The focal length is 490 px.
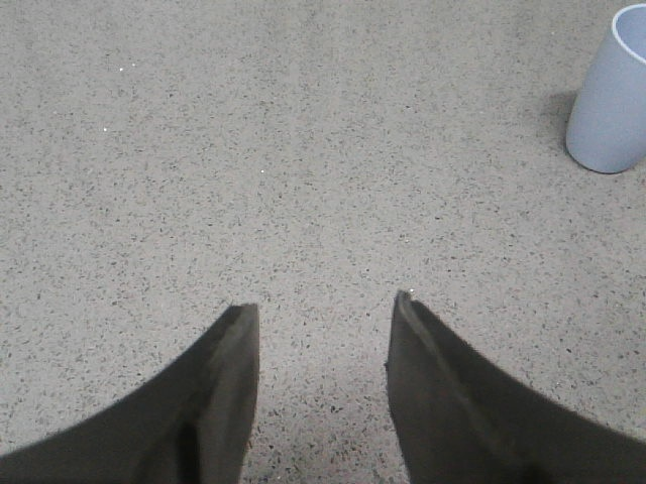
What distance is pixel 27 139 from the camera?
1.293ft

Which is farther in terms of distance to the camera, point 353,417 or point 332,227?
point 332,227

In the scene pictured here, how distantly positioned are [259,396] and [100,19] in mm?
401

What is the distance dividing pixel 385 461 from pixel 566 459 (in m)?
0.233

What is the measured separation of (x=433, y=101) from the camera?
1.424 ft

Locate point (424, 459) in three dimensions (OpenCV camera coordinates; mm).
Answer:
(18, 44, 92)

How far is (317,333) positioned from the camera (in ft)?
1.013

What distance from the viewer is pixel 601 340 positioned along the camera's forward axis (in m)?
0.312

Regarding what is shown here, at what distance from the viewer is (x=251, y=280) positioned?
0.328 meters

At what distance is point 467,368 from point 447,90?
1.295 ft

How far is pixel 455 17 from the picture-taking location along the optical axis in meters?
0.506

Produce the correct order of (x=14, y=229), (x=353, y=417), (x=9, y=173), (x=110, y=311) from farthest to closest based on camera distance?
(x=9, y=173)
(x=14, y=229)
(x=110, y=311)
(x=353, y=417)

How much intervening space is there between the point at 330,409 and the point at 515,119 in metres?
0.287

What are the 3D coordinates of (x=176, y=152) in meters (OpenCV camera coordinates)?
(-0.116, -0.053, 0.391)

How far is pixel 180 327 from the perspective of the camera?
30.9 cm

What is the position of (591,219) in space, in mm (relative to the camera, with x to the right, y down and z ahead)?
(196, 0, 366)

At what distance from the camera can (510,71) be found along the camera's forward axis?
0.459 metres

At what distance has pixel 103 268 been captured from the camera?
33.0 cm

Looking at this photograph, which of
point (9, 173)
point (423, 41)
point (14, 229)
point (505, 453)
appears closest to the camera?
point (505, 453)

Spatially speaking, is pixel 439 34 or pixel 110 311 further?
pixel 439 34

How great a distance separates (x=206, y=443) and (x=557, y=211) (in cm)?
35.0

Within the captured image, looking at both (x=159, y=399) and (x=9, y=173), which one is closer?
(x=159, y=399)

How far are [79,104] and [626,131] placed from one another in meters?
0.424
